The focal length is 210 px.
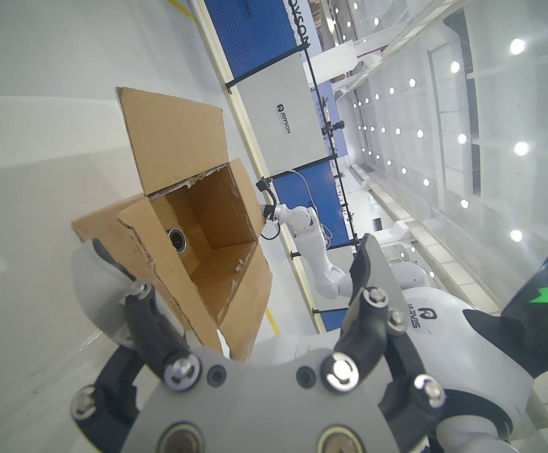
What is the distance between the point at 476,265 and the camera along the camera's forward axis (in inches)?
194.47

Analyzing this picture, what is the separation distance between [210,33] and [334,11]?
509.2 centimetres

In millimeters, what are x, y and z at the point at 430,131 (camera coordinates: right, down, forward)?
(3996, -2432, 5369)

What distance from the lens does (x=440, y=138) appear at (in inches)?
202.33

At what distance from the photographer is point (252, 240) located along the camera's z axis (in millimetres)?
599

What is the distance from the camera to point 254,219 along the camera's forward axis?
23.74 inches

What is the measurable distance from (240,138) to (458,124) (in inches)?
194.21

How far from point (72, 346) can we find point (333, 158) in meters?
3.192

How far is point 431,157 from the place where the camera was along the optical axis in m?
5.571

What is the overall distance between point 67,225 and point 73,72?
1.187 metres

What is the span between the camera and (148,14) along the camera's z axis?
1523mm

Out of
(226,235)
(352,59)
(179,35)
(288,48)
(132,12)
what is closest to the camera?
(226,235)

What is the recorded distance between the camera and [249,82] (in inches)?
108.14

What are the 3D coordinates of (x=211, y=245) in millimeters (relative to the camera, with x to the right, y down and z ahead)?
(-189, 57, 625)

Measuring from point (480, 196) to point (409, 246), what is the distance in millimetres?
2200

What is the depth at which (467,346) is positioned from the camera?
1.188 feet

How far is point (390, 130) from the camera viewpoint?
6.855 meters

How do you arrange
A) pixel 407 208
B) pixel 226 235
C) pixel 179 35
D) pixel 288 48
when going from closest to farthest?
pixel 226 235
pixel 179 35
pixel 288 48
pixel 407 208

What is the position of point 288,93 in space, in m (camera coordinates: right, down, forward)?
(0.190, -1.729, 2.725)

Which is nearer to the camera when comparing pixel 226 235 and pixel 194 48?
pixel 226 235

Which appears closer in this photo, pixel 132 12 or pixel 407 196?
pixel 132 12

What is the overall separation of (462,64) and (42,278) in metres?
6.486

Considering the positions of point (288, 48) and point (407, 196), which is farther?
point (407, 196)
